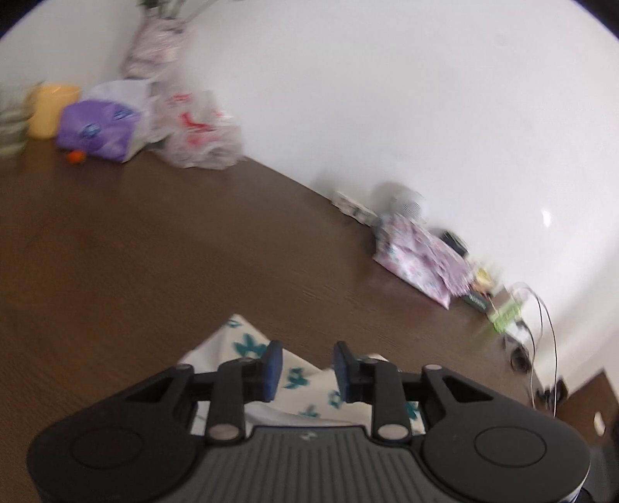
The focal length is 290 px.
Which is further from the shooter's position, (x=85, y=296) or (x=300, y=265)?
(x=300, y=265)

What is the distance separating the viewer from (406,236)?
1.606 ft

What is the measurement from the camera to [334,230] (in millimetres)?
506

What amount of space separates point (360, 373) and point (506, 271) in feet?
2.706

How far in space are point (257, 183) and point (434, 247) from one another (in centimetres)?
34.4

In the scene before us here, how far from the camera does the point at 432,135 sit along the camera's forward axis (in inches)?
22.26

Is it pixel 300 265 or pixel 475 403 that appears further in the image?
pixel 300 265

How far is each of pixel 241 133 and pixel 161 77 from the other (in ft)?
0.819

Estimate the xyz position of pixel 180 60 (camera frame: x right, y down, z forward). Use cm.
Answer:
(-29.4, -48.8, 47.6)

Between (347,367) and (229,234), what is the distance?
26.8 centimetres

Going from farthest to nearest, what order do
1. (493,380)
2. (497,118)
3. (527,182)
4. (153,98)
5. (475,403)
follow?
(527,182)
(497,118)
(493,380)
(153,98)
(475,403)

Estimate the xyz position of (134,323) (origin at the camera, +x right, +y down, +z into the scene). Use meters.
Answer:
(-0.131, 0.038, 0.186)

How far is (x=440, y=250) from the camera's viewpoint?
0.504 meters

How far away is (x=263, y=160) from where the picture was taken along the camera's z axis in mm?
656

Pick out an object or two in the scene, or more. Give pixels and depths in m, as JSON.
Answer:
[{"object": "garment", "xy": [240, 341], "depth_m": 0.221}]

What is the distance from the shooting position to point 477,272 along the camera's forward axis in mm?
671

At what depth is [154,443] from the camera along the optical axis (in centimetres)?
4.8

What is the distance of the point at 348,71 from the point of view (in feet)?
1.705
